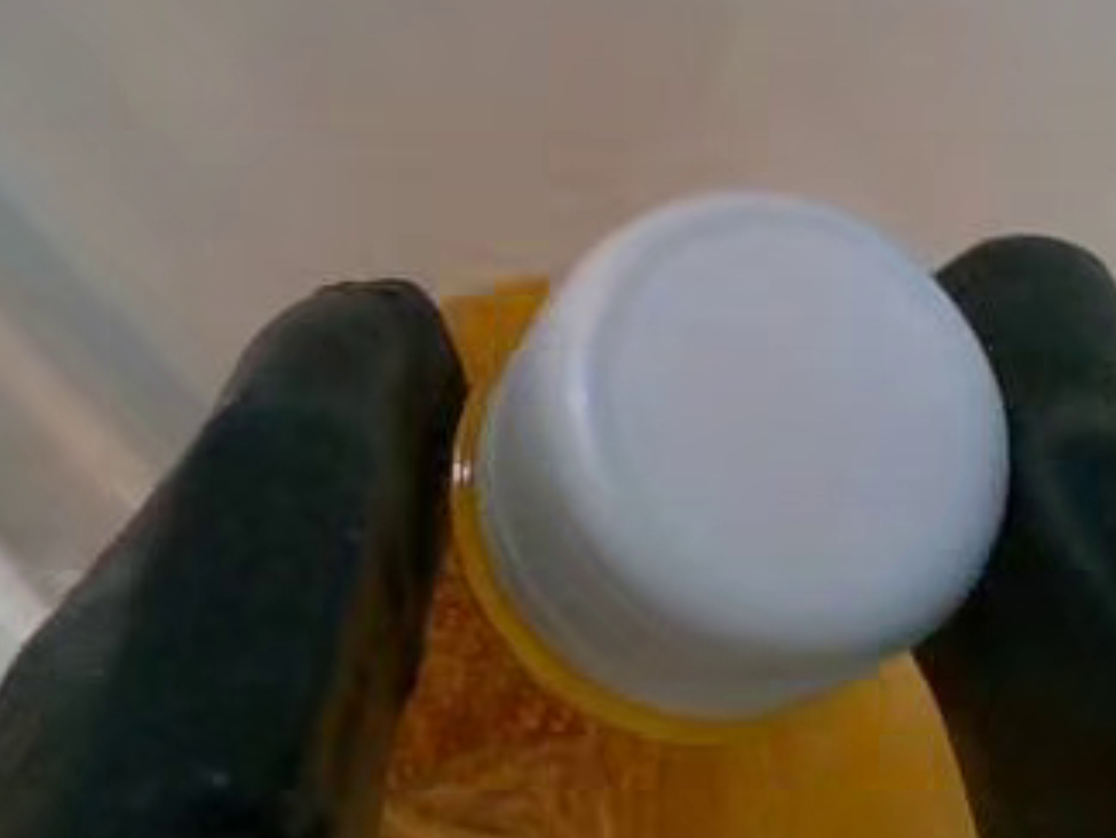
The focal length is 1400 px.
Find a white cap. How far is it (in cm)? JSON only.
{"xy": [739, 448], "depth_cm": 7.3}
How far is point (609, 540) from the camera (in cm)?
7.2
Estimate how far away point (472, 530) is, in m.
0.085
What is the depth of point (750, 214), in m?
0.080
